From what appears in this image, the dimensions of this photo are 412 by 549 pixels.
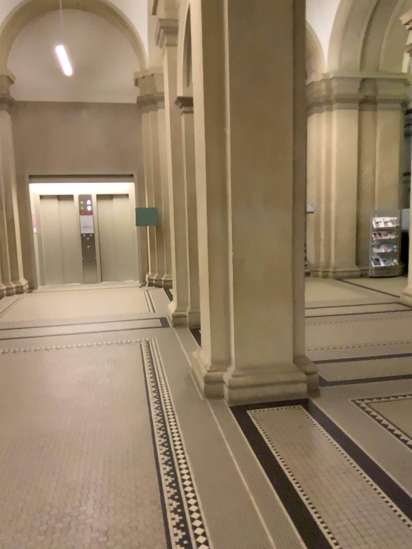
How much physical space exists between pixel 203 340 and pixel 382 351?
2032 millimetres

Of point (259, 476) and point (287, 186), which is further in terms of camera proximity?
point (287, 186)

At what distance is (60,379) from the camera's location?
4492 millimetres

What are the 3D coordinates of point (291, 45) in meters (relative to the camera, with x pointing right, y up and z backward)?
(0.71, 1.83, -3.69)

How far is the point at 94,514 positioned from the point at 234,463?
0.92 metres

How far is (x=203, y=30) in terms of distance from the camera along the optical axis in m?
3.81

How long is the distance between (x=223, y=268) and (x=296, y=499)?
194 centimetres

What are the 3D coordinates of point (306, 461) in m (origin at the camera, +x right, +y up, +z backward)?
(0.66, -1.26, -2.94)

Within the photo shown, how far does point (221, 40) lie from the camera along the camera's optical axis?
12.2 ft

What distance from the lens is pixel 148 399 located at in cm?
399

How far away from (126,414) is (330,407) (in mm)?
1682

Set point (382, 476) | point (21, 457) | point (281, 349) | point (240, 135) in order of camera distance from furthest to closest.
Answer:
point (281, 349), point (240, 135), point (21, 457), point (382, 476)

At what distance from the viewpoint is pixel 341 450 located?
306cm

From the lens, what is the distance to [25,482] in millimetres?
2775

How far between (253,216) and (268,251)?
32 cm

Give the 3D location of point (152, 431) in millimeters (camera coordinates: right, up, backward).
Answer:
(-398, -1227, -3402)

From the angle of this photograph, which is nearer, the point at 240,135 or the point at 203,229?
the point at 240,135

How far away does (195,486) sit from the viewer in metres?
2.69

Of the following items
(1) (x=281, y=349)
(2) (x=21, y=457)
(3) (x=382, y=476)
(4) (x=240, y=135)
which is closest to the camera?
(3) (x=382, y=476)

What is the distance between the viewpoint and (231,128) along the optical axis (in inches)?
146

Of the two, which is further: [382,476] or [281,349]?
[281,349]

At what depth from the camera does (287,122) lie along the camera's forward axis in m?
3.75

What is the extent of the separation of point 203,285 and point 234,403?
106 centimetres
